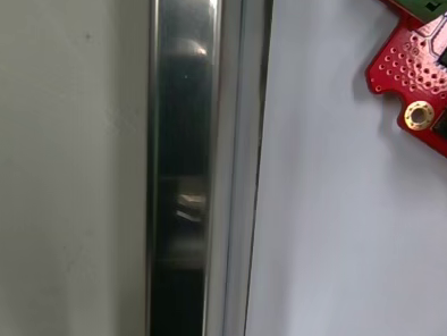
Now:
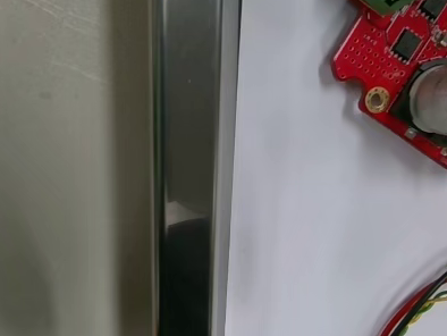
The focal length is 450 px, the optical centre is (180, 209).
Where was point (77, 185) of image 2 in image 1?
out of view
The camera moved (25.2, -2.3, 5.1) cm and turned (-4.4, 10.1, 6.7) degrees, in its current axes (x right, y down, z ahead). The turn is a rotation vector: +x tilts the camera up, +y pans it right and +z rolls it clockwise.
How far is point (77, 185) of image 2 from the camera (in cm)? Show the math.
In image 1: out of view, so can't triangulate
Depth ~ 10.5 cm
